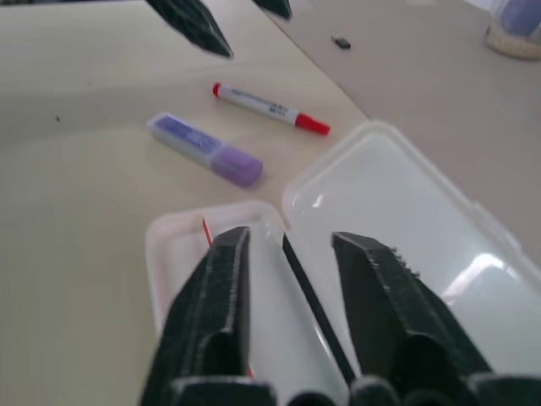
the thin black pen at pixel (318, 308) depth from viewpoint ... 0.190 m
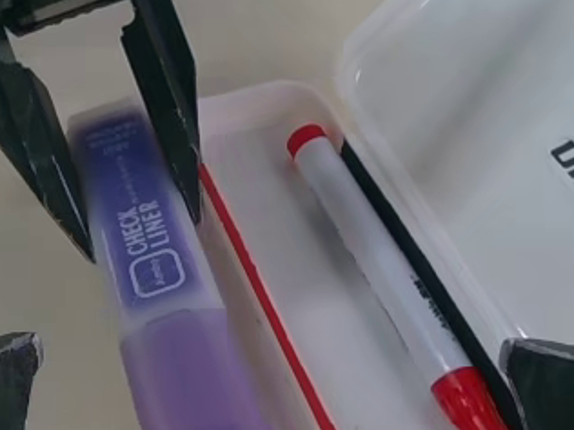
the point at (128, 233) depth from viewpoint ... 0.170 m
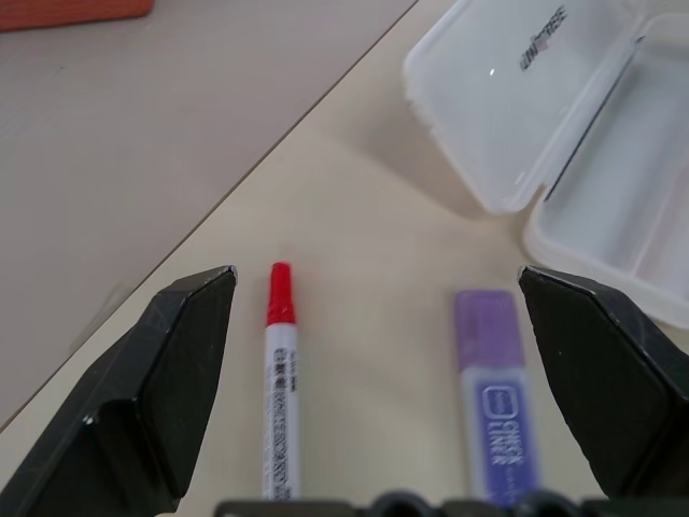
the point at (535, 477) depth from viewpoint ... 0.150 m
